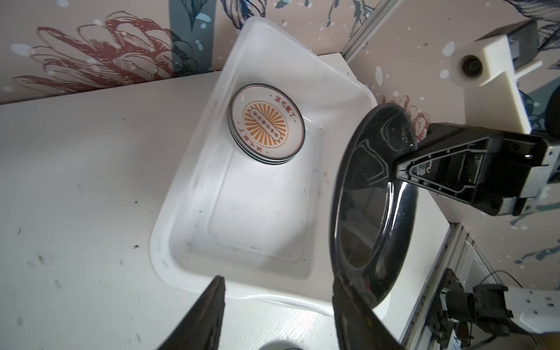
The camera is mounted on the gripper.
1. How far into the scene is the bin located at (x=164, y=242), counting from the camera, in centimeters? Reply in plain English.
18.6 cm from the camera.
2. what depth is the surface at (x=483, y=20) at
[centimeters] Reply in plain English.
The depth is 49.7 cm.
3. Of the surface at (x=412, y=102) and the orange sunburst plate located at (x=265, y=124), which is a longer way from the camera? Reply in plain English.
The surface at (x=412, y=102), it's more distant.
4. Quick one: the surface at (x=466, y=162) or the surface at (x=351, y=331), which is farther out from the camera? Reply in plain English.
The surface at (x=466, y=162) is more distant.
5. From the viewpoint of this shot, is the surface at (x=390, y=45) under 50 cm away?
No.
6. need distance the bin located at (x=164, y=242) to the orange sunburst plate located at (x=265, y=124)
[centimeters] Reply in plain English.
The distance is about 31.0 cm.
